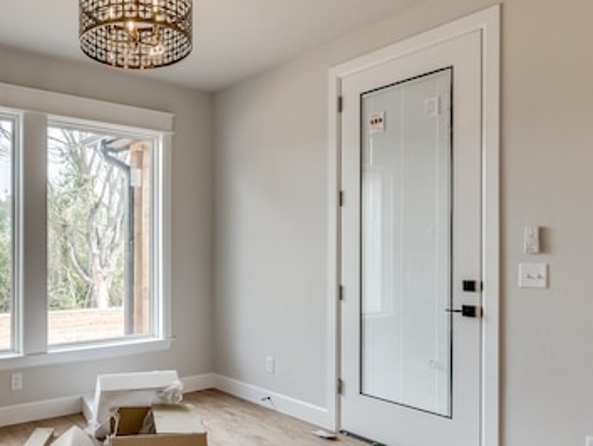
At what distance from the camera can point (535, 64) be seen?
2896 millimetres

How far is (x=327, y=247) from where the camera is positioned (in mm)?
3802

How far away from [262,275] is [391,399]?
4.74 ft

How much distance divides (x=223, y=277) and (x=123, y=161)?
1356 mm

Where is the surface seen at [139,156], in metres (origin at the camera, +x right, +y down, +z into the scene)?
(-1.38, -0.57, 4.43)

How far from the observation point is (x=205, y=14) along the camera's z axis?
3.29 meters

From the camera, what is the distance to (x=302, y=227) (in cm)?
400

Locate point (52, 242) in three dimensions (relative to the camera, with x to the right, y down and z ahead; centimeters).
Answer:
(-189, 15, 378)

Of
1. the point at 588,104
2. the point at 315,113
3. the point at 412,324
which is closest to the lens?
the point at 588,104

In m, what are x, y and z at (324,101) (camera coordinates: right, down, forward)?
(0.17, -0.86, 3.88)

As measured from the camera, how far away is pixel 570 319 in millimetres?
2710

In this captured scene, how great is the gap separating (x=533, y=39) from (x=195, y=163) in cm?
277

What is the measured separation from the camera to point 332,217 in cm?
377

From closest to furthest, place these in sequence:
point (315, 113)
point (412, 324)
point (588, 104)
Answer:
point (588, 104)
point (412, 324)
point (315, 113)

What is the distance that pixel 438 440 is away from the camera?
10.3 feet

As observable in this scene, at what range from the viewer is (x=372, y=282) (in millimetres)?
3569

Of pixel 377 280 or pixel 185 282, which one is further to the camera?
pixel 185 282

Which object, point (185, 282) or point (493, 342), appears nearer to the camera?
point (493, 342)

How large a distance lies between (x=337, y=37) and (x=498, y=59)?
117 cm

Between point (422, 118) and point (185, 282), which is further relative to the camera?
point (185, 282)

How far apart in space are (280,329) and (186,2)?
2567 mm

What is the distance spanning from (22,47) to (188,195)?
1.76 metres

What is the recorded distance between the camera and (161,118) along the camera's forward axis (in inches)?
175
